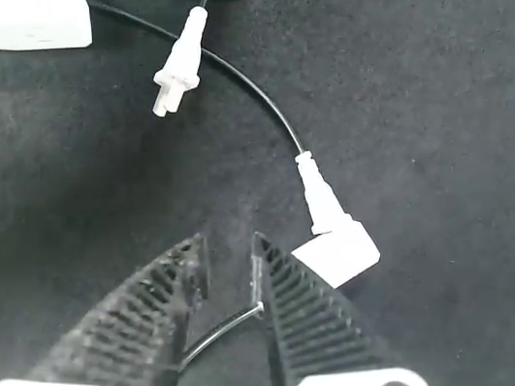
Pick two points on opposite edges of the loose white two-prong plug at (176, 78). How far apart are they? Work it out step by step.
Real span ~ 4.5 cm
Endpoints: (157, 114), (204, 29)
Span in the image = sqrt((204 - 157)**2 + (114 - 29)**2) = 97 px
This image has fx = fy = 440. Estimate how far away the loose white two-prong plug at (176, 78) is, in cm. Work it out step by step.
Depth = focal length * real span / span in the image = 440 * 4.5 / 97 = 20.4 cm
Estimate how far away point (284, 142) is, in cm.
21.5
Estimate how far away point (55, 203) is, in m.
0.200
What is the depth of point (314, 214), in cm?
20.3
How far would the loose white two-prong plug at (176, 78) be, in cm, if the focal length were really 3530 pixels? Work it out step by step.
Depth = focal length * real span / span in the image = 3530 * 4.5 / 97 = 163.8 cm
